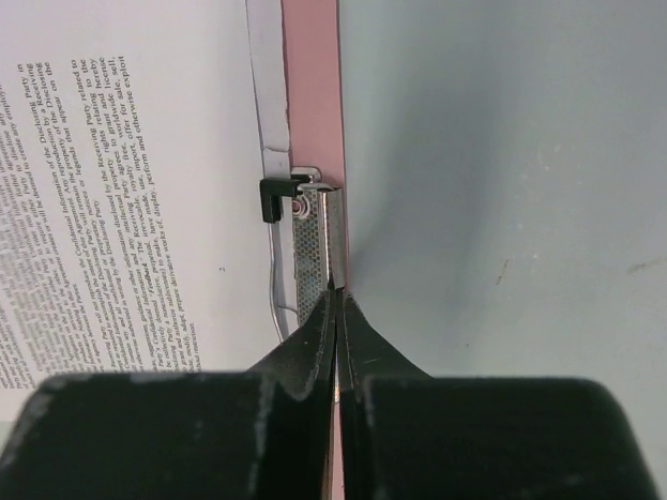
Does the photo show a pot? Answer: No
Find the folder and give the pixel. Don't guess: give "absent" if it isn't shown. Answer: (312,79)
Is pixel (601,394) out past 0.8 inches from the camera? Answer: Yes
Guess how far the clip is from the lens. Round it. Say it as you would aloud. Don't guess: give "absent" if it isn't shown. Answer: Six inches
